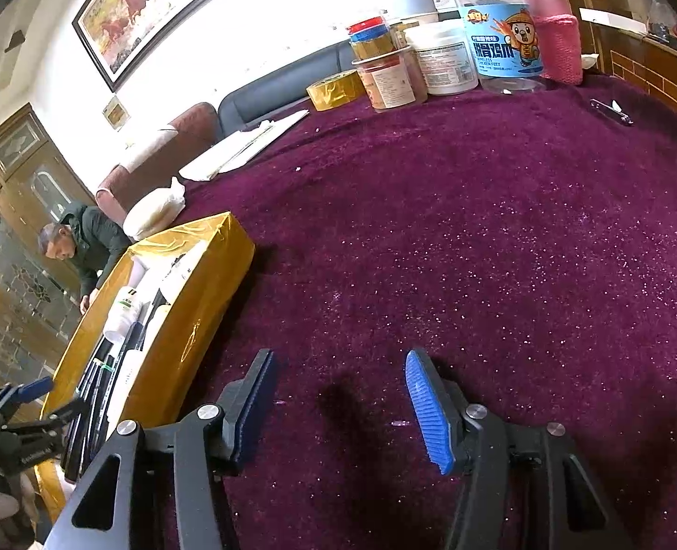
Input: Is the spot at (266, 51) less than 90 inches out from the lens?
[1] Yes
[2] No
Output: 1
Input: In terms of depth, which comes first from the camera: the spot at (344, 484) or the tape roll at (337, 90)?
[1] the spot at (344, 484)
[2] the tape roll at (337, 90)
Output: 1
Input: How distant is the spot at (266, 51) from the spot at (344, 484)?
[1] 49.8 inches
[2] 74.6 inches
[3] 111.7 inches
[4] 167.2 inches
Output: 2
Input: Determine whether the spot at (345, 423) is located at a distance greater than 2 inches from the camera.
[1] No
[2] Yes
Output: 2
